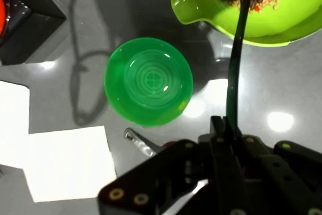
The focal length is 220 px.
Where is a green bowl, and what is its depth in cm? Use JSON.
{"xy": [117, 99], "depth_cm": 31.3}
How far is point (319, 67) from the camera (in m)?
0.323
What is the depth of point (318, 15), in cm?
25.3
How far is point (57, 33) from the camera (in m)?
0.331
